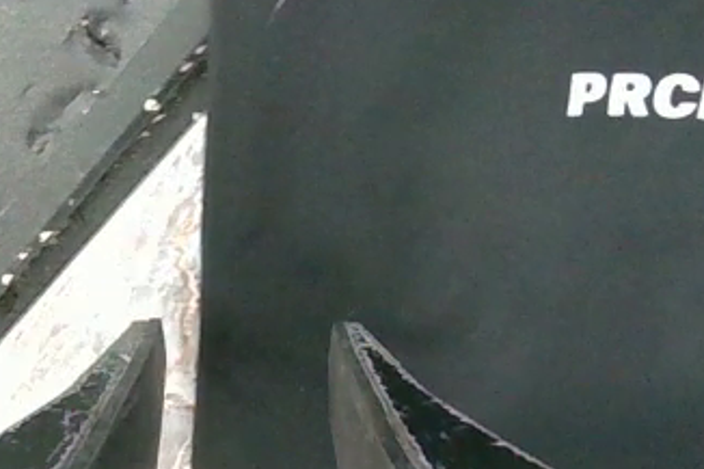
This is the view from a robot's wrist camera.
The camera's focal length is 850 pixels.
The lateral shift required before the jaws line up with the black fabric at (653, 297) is 8 centimeters right.
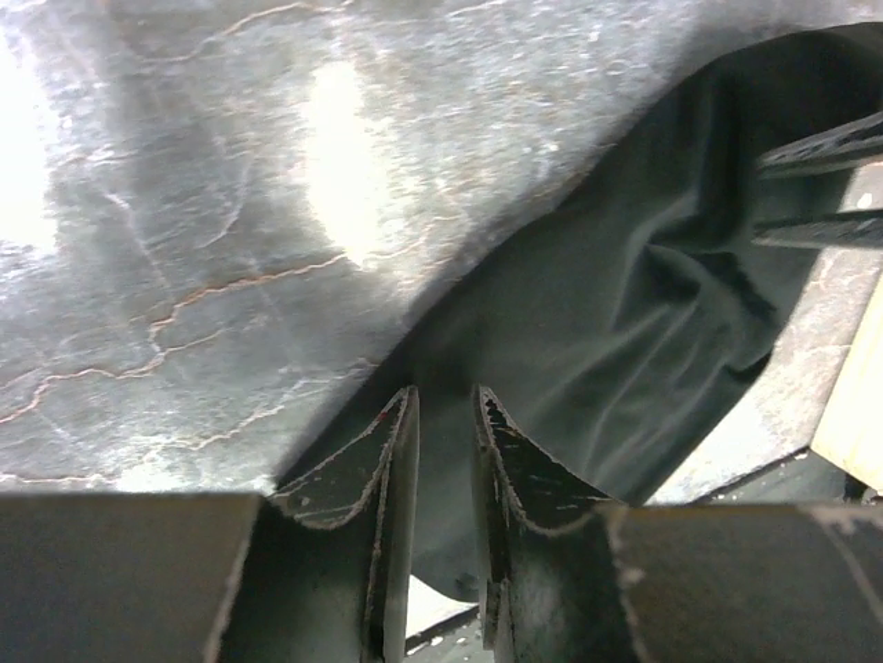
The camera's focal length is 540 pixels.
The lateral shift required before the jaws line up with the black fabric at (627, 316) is 6 centimeters right.
